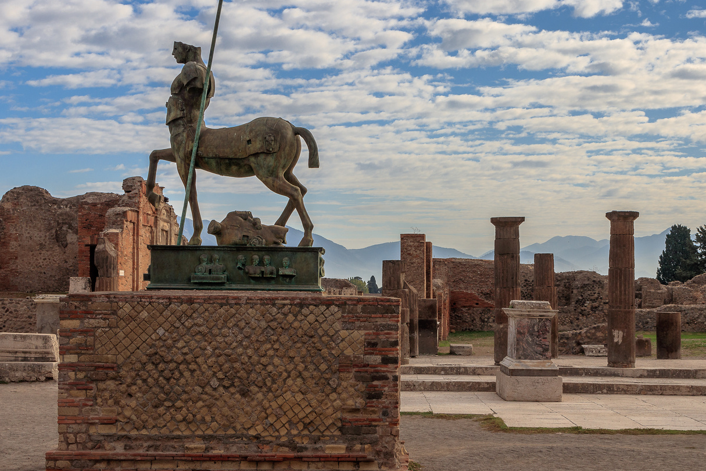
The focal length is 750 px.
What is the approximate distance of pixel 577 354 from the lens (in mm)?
20180

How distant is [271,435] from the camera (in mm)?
6224

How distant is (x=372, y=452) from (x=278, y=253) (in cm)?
193

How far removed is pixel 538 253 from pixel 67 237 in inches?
736

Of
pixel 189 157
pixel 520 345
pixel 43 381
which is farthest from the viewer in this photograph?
pixel 43 381

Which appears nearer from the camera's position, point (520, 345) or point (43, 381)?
point (520, 345)

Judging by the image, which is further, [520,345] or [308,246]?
[520,345]

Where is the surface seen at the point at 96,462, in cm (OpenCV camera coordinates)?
(-207, 183, 624)

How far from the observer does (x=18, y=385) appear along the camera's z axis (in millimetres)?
13783

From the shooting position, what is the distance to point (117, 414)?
6281mm

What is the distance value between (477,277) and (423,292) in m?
10.0

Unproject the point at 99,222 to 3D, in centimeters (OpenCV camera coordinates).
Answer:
(-866, -46, 2607)

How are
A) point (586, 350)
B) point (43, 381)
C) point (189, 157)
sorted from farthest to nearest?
point (586, 350), point (43, 381), point (189, 157)

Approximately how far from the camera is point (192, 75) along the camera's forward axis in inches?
293

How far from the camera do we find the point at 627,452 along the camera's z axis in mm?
7619

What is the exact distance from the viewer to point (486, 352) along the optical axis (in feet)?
68.1

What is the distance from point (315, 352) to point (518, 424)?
4.17 m

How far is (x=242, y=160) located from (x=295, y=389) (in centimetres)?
244

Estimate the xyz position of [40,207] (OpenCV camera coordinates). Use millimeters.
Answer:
(-12116, -1110, 29731)

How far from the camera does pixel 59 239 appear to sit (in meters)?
29.6

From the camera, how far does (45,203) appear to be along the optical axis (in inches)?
1173

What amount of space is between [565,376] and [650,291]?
1871cm
